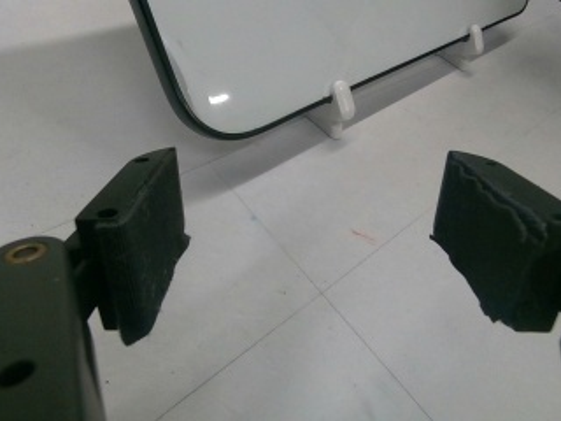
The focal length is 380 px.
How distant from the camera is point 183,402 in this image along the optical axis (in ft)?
0.450

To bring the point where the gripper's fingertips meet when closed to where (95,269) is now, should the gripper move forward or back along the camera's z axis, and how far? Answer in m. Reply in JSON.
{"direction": "back", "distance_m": 0.029}

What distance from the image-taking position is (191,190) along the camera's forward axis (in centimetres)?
19.6

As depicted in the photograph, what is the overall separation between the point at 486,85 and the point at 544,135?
6.5cm

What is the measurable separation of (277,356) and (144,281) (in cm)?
8.8

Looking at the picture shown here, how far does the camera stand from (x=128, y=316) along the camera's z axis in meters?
0.082

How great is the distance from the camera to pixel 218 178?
20.4 centimetres

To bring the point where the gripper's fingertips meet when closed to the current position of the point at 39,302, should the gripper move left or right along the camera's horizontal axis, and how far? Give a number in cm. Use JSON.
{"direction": "left", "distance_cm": 4.6}

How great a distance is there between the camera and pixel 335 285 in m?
0.178

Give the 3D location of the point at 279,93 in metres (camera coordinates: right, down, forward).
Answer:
(0.000, -0.060, 0.196)

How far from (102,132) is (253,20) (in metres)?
0.101

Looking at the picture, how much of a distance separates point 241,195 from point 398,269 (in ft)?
0.292

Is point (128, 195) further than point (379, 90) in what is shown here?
No

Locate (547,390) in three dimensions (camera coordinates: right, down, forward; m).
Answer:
(0.119, 0.080, 0.166)

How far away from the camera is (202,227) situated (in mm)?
184

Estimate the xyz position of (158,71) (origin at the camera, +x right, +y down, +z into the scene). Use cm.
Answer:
(-5.2, -5.9, 16.3)

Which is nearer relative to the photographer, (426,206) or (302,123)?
(426,206)

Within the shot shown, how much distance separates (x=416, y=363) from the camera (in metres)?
0.162

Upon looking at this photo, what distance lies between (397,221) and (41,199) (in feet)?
0.585

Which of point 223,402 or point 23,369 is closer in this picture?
point 23,369

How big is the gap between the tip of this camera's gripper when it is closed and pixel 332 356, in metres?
0.083

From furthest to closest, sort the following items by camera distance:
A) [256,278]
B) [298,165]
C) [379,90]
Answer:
[379,90], [298,165], [256,278]

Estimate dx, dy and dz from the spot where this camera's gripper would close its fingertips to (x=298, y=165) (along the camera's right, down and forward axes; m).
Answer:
(0.004, -0.021, 0.114)

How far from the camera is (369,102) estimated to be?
275 millimetres

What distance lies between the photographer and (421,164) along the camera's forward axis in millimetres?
244

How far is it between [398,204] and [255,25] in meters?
0.122

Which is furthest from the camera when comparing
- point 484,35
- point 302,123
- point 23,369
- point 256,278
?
point 484,35
